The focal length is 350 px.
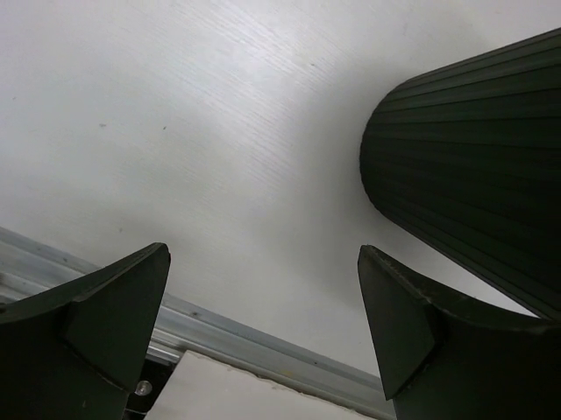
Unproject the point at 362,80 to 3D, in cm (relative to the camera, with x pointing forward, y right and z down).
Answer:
(37.3, 9.7, -14.4)

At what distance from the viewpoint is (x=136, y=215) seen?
0.355m

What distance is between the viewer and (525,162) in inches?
7.15

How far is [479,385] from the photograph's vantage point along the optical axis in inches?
2.55

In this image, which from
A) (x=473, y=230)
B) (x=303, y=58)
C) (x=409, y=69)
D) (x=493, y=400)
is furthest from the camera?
(x=409, y=69)

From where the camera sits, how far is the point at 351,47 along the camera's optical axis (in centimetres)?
36.2

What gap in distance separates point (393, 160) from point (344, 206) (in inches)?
4.03

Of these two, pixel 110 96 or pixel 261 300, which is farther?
pixel 261 300

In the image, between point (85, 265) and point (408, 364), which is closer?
point (408, 364)

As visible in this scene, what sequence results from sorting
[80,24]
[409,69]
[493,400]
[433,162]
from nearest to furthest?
[493,400] < [433,162] < [80,24] < [409,69]

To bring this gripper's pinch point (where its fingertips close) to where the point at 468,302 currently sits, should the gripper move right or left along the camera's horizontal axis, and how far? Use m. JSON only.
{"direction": "right", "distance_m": 0.053}

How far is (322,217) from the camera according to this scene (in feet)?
1.323

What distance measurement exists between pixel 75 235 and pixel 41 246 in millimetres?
34

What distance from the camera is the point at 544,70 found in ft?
0.612

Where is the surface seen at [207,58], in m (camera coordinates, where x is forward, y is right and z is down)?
(0.333, -0.065, -0.151)

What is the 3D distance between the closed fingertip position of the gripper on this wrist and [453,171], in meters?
0.161

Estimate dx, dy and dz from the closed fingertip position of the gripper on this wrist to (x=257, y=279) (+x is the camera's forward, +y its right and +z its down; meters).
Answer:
(0.255, -0.014, 0.061)

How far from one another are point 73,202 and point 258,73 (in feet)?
0.738

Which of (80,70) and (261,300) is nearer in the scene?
(80,70)

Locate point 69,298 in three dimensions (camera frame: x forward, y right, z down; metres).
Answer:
(0.085, -0.051, 0.021)

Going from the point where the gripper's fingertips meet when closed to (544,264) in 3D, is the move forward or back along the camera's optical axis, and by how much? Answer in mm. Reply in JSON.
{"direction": "forward", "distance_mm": 23}

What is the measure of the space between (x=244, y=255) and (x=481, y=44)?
1.206ft

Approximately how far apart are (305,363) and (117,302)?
396 mm

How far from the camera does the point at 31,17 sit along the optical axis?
0.295m

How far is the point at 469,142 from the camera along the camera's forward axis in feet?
0.730

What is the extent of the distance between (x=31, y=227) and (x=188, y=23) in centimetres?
25.0

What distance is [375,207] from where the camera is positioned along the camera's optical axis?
413 millimetres
